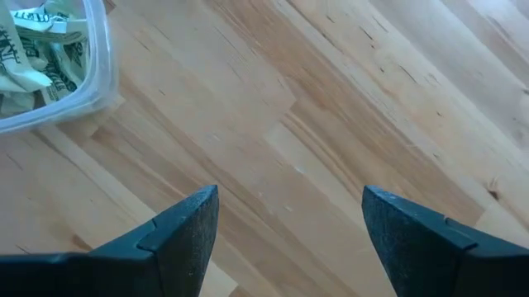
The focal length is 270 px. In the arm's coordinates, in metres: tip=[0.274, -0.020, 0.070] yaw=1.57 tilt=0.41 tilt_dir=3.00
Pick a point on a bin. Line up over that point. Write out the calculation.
Bin: at (50, 66)
Where the gripper would land: (276, 180)
Offset right in the image: about -0.146 m
Offset up in the image: about 0.072 m
Image right, in the arm's axes = (cos(yaw), sin(yaw)) = (cos(1.57), sin(1.57)) = (0.001, 1.000)
Image up, in the arm's axes = (-sin(yaw), cos(yaw)) = (-1.000, 0.001)
Move = offset right * image right + offset up * image up = -0.146 * (0.001, 1.000) + 0.072 * (-1.000, 0.001) = (-0.072, -0.146) m
New position = tip + move = (0.274, -0.020) + (-0.072, -0.146) = (0.202, -0.166) m
Distance to move = sqrt((-0.072)^2 + (-0.146)^2) = 0.163 m
Already lined up (within 0.02 m)? 0.163 >= 0.02, so no
